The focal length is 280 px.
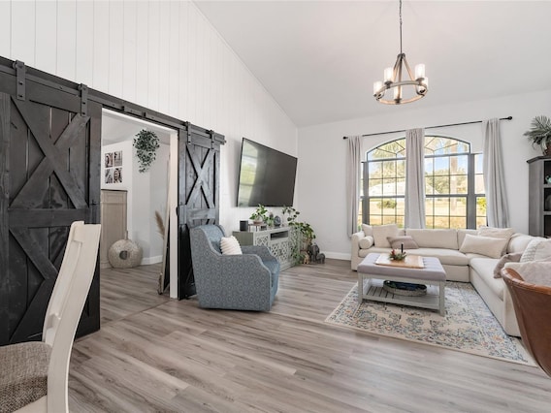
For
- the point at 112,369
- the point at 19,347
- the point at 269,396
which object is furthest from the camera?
the point at 112,369

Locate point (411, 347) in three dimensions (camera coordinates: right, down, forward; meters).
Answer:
(1.11, 1.14, 2.18)

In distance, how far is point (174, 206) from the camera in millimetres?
3496

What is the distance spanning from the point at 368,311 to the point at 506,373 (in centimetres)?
126

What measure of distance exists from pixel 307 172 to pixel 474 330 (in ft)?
14.8

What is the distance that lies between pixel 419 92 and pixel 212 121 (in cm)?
270

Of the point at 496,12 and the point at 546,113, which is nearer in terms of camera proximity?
the point at 496,12

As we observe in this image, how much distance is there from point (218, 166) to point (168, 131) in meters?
0.88

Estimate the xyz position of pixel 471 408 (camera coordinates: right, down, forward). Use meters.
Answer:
(1.10, 1.13, 1.49)

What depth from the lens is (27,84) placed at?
2133mm

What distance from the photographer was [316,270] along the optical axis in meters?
4.91

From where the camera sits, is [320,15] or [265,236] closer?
[320,15]

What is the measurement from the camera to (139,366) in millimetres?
1999

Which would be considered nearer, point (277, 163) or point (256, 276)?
point (256, 276)

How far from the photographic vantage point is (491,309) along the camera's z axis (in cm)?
284

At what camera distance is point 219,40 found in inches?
164

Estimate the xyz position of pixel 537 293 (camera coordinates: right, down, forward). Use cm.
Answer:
(96, 32, 97)

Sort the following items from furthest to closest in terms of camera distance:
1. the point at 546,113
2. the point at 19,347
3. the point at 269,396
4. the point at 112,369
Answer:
the point at 546,113
the point at 112,369
the point at 269,396
the point at 19,347

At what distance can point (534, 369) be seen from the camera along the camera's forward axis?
1.83m

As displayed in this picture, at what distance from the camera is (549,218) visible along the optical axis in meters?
4.09

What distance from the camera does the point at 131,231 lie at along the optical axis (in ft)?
17.7

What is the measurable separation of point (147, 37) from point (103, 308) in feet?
9.93

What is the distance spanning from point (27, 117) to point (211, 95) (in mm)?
2297
